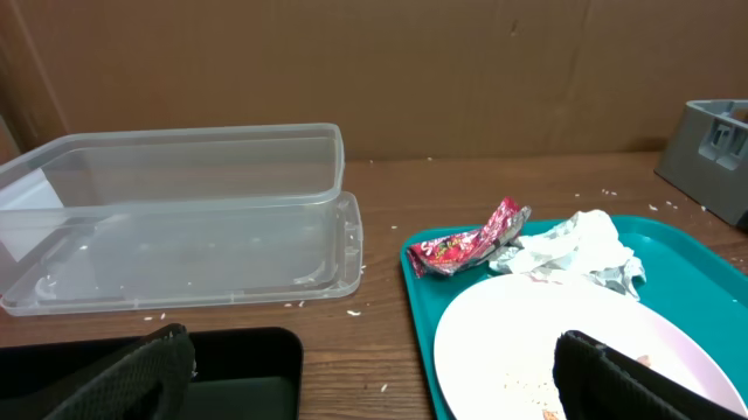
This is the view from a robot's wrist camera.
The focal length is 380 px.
Which would be closer to the fingertips, the red snack wrapper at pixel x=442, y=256 or the teal tray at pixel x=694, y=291?
[A] the teal tray [B] the red snack wrapper
B
